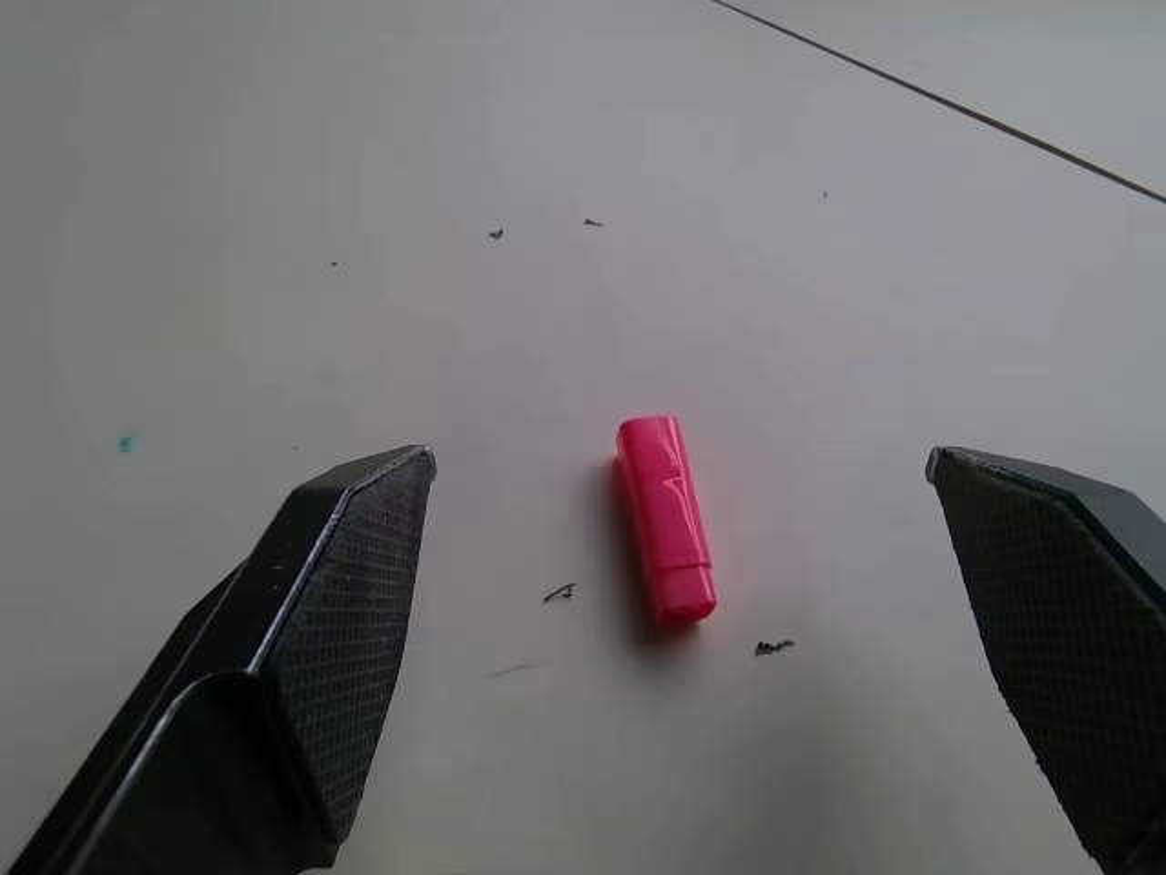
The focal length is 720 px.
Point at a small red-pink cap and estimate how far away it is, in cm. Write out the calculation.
Location: (664, 516)
Endpoints: (641, 418), (689, 625)
Span in pixels = sqrt((689 - 641)^2 + (625 - 418)^2) = 212 px
Real span ≈ 3.2 cm
Distance from the camera = focal length * real span / span in pixels = 720 * 3.2 / 212 = 10.9 cm
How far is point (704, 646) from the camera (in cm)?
10.8
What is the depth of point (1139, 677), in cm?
6.3
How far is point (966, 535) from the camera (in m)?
0.091
